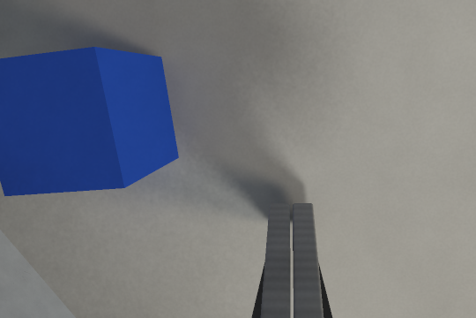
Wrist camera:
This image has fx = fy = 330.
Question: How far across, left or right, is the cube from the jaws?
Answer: 4.8 centimeters left

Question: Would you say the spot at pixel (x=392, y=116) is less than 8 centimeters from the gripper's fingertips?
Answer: yes

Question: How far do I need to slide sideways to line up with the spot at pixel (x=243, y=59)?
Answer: 1.5 centimeters left

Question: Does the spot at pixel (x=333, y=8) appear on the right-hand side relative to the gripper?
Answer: yes

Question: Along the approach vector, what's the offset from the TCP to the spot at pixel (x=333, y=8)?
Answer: ~2.3 centimeters

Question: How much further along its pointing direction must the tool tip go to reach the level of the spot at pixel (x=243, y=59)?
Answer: ~2.1 centimeters

